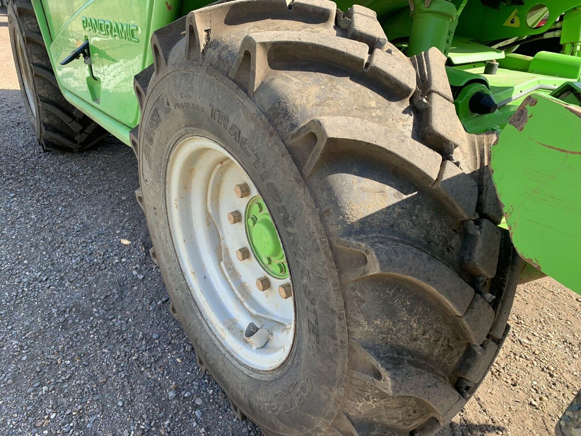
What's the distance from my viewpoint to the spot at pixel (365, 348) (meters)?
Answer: 1.097 m
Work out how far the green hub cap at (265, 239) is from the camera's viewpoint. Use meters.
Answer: 1.402 m
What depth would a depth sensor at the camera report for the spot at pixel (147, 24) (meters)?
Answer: 1.532 m
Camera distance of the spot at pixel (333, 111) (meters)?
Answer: 1.090 m
